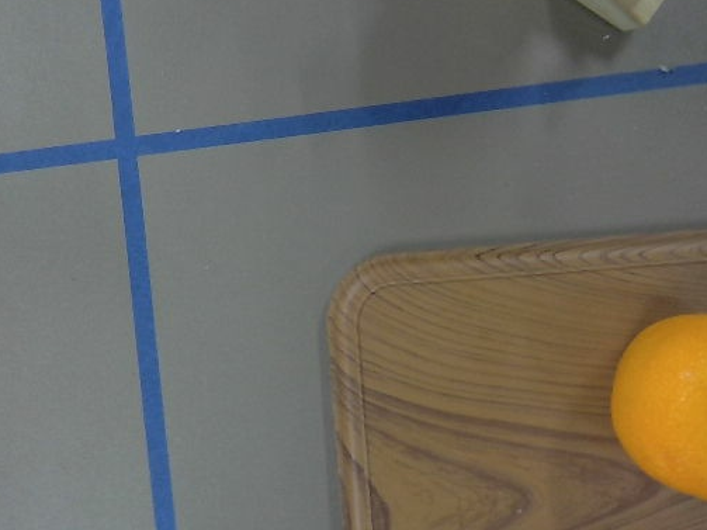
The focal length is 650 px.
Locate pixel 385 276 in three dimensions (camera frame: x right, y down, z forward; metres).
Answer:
(0.015, 0.005, 0.309)

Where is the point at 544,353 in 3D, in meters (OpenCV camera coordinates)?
(0.089, 0.041, 0.308)

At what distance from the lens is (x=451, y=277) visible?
30.8 centimetres

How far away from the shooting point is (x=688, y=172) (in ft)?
1.06

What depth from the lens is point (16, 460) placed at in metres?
0.33

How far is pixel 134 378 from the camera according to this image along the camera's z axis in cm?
32.5

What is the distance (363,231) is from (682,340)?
0.15 m

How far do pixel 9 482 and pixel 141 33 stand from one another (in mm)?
236

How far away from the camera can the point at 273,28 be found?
0.32 metres

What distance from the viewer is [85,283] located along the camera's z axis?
1.065ft

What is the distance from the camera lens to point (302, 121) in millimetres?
323

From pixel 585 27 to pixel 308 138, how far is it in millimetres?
147

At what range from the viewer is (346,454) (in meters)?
0.31

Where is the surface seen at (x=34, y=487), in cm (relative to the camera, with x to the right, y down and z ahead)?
(-16.0, 11.1, 32.5)

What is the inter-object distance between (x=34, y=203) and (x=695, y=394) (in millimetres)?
311

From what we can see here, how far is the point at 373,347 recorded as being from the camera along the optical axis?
30.8cm

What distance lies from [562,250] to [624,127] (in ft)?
0.23

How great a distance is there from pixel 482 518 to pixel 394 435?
2.19 inches
